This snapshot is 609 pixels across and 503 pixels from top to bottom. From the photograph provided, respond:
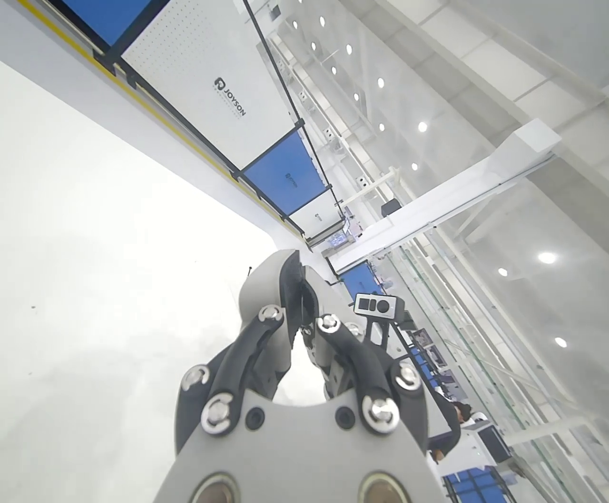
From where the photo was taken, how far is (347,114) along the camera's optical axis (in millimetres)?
5290

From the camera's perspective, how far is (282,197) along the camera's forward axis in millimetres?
2813

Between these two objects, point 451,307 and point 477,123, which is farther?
point 451,307

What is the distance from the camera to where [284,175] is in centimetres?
251.0

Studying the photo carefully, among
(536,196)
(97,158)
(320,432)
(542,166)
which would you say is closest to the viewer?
(320,432)

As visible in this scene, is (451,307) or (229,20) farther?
(451,307)

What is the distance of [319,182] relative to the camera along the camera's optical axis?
9.092 ft

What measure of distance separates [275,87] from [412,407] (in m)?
2.244

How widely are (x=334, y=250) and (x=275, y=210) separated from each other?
1474 mm

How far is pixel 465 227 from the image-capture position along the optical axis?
13.308 ft

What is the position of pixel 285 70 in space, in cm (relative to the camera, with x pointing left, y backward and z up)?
(39.9, -501.4, 461.9)

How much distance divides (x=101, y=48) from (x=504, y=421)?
24.332 feet

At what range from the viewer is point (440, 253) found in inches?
180.03

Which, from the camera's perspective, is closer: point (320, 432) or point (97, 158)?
point (320, 432)

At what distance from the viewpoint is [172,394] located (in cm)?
22.0

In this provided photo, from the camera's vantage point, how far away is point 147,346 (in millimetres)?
224

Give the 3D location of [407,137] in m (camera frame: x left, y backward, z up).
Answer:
(-2.023, -4.118, 2.484)

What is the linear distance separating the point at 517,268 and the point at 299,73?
6.203 metres

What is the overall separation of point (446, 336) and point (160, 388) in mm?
5732

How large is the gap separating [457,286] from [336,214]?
3280 mm

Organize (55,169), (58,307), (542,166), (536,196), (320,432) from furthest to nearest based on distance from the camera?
1. (536,196)
2. (542,166)
3. (55,169)
4. (58,307)
5. (320,432)

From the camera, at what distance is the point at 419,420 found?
6.3 cm

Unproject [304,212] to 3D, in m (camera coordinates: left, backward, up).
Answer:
(-0.036, -3.195, 0.803)
